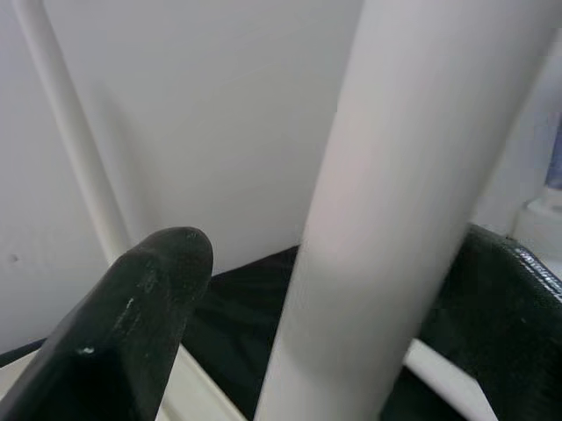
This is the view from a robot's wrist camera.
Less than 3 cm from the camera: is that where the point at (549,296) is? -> nope
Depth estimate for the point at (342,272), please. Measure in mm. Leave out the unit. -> 77
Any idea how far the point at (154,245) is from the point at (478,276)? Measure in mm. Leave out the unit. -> 70
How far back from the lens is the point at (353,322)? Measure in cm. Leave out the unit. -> 7.7
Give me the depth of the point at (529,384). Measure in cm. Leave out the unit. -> 6.1
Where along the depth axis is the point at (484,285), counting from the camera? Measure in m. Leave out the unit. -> 0.073
